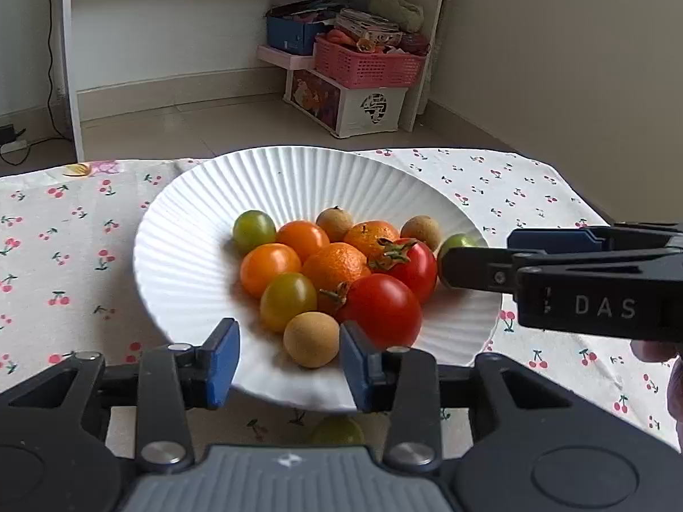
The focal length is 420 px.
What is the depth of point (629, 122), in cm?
74.0
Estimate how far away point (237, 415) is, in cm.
18.7
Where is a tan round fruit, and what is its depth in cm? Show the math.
Position in the image: (313, 335)
Opposite edges: (310, 368), (311, 312)
Span in the image = sqrt((311 - 310)**2 + (368 - 312)**2) = 56 px
Actual span ~ 2.5 cm
Depth = focal length * actual span / span in the image = 420 * 2.5 / 56 = 18.8 cm
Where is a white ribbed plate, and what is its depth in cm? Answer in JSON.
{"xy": [187, 265], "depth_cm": 22.8}
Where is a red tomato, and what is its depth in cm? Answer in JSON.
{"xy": [385, 309], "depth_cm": 18.4}
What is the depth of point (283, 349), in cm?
20.0
